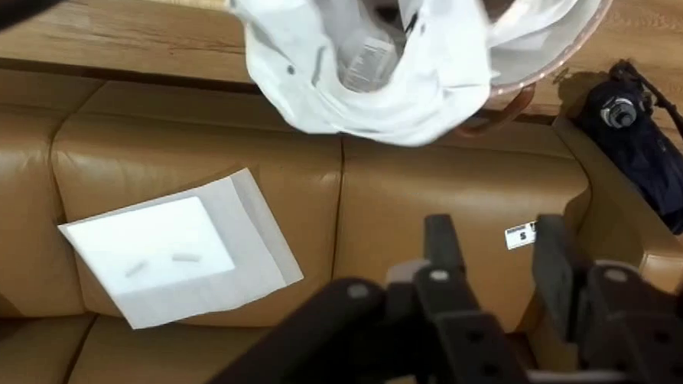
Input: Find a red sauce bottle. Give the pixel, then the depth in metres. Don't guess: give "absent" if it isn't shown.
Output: absent
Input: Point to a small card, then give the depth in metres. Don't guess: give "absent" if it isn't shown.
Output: column 521, row 235, 1.23 metres
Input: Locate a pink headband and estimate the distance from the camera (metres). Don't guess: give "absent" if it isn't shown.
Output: absent
